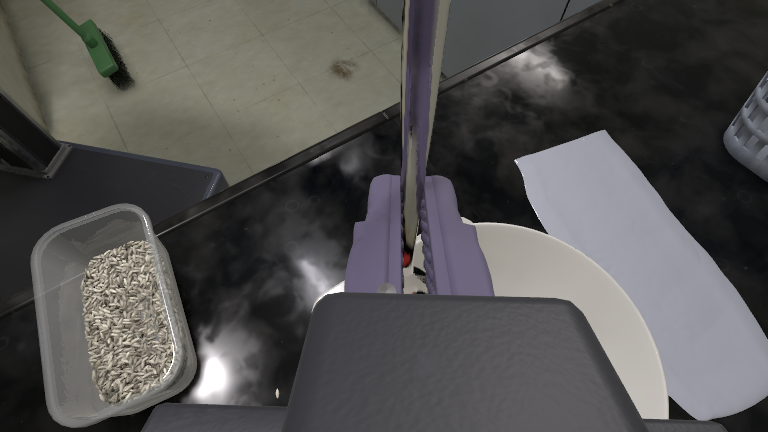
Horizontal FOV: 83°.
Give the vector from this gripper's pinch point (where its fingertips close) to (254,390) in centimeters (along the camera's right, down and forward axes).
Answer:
(-11.5, 14.9, 18.1)

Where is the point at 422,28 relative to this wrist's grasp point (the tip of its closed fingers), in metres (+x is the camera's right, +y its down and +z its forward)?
(0.000, -0.043, -0.050)

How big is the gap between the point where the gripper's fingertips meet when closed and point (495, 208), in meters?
0.28

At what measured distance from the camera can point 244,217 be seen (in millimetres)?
424

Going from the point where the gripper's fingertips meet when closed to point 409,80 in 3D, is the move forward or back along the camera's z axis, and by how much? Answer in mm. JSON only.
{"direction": "back", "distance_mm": 40}

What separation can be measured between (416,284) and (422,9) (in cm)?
14.0

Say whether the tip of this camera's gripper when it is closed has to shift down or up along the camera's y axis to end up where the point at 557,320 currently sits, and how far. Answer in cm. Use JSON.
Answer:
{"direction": "down", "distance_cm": 1.9}

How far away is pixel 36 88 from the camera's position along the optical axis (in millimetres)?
1509

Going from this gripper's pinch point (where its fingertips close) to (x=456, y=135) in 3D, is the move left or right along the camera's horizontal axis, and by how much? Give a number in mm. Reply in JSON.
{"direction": "right", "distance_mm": 69}

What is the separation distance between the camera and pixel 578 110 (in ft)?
1.61

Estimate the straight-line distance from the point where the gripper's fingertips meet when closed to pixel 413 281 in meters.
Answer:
0.07

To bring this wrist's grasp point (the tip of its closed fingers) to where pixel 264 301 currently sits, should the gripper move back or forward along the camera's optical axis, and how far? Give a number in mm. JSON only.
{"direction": "forward", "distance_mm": 216}

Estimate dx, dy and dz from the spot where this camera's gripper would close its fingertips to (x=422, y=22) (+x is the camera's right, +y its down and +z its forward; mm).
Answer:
(0, -44, -52)

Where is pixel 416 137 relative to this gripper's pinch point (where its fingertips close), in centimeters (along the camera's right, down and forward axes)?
(0.0, -1.7, -2.7)

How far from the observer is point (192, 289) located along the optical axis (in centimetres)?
38.9

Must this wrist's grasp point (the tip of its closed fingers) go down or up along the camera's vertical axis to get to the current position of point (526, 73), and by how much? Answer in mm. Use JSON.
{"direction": "up", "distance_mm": 162}

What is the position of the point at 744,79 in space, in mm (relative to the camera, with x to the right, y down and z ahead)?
(427, -162, 513)

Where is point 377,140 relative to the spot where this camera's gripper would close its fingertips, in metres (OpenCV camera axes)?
(-0.017, -0.074, 0.301)
